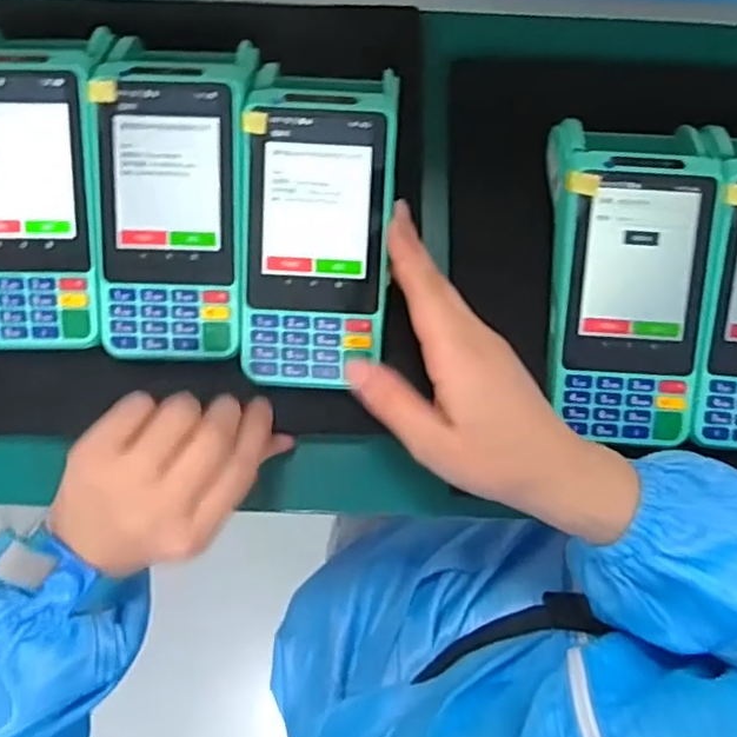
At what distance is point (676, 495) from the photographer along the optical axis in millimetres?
342

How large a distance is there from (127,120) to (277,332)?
0.424 feet

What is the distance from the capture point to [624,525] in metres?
0.330

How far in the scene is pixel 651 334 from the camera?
0.358 metres

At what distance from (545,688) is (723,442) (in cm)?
15.7

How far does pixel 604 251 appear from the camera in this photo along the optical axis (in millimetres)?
349

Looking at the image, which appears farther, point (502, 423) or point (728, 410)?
point (728, 410)

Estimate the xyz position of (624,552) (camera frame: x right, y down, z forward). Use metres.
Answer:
(0.118, 0.084, 0.337)

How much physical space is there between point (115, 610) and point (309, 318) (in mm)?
182

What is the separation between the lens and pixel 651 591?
0.340m

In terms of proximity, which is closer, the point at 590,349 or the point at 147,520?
the point at 147,520

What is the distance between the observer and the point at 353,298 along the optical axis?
1.183 ft

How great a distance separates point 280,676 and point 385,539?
0.126 metres

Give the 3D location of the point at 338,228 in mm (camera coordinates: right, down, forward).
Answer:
(-15, -71, 354)

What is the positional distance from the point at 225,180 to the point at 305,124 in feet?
0.161

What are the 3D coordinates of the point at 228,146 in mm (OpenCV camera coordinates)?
(-70, -111, 345)

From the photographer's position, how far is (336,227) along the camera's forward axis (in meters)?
0.354

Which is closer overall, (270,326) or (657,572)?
(657,572)

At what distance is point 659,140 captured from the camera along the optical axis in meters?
0.355

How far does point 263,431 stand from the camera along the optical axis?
354mm

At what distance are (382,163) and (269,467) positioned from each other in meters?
0.176
